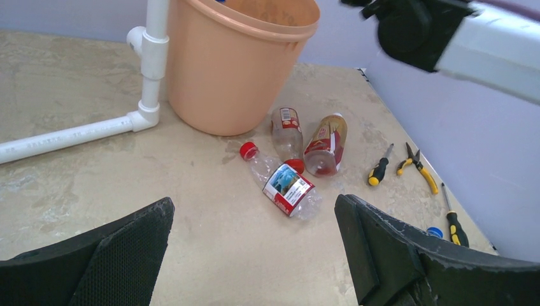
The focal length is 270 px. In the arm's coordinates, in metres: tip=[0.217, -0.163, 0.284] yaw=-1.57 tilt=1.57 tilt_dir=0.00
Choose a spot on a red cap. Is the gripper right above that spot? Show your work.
Red cap: at (295, 162)
Going straight down, the gripper lands: below the picture
Error right in the picture ≈ 0.136 m
Error up in the picture ≈ 0.245 m
Picture right, in the arm's axes = (cos(yaw), sin(yaw)) = (cos(-1.57), sin(-1.57)) = (0.001, -1.000)
Picture up, in the arm's axes = (-sin(yaw), cos(yaw)) = (1.000, 0.001)
Move = error right × picture right + error up × picture up = 0.136 × (0.001, -1.000) + 0.245 × (1.000, 0.001) = (0.245, -0.136) m
Target = tip + move = (0.217, -0.163) + (0.245, -0.136) = (0.462, -0.299) m
Length of the move = √(0.245² + (-0.136)²) = 0.280 m
Lined up (within 0.02 m)? 0.280 ≥ 0.02, so no
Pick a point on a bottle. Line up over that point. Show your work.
Bottle: at (287, 188)
Going straight down, the gripper lands: below the picture
Error right in the picture ≈ 0.114 m
Error up in the picture ≈ 0.177 m
Picture right, in the arm's axes = (cos(yaw), sin(yaw)) = (cos(-1.57), sin(-1.57)) = (0.001, -1.000)
Picture up, in the arm's axes = (-sin(yaw), cos(yaw)) = (1.000, 0.001)
Move = error right × picture right + error up × picture up = 0.114 × (0.001, -1.000) + 0.177 × (1.000, 0.001) = (0.177, -0.114) m
Target = tip + move = (0.217, -0.163) + (0.177, -0.114) = (0.394, -0.277) m
Length of the move = √(0.177² + (-0.114)²) = 0.211 m
Lined up already (within 0.02 m)? 0.211 ≥ 0.02, so no
